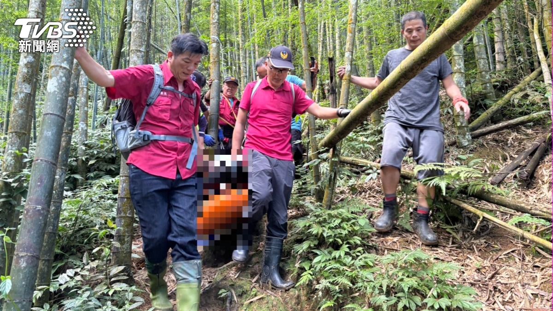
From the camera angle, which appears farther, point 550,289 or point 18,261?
point 550,289

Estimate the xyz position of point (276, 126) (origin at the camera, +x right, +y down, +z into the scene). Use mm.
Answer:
(2, -269, 3152)

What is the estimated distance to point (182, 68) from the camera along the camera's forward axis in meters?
2.56

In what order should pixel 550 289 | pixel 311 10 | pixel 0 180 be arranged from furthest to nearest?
pixel 311 10 > pixel 0 180 > pixel 550 289

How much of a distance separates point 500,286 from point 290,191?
1.71 m

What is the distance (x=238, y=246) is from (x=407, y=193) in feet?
5.36

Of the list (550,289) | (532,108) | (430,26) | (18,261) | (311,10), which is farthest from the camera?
(311,10)

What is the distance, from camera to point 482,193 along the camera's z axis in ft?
9.86

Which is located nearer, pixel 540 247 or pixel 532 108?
pixel 540 247

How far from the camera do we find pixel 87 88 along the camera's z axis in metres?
7.40

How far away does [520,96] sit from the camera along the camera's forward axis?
464 cm

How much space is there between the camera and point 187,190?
8.64 feet

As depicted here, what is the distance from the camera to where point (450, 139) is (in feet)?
15.4

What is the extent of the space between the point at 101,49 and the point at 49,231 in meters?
8.86

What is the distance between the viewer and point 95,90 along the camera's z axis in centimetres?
959

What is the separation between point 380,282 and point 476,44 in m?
4.21

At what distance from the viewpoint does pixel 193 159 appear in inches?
108

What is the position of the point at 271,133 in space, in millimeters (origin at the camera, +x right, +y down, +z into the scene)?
(-48, -196, 3123)

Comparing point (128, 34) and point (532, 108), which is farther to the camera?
point (128, 34)

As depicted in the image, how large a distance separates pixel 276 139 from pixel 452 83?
5.43 feet

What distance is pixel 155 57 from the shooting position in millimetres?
16172

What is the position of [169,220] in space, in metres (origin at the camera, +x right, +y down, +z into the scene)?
(-0.79, 0.49, 2.56)

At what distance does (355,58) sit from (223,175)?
20.5 feet
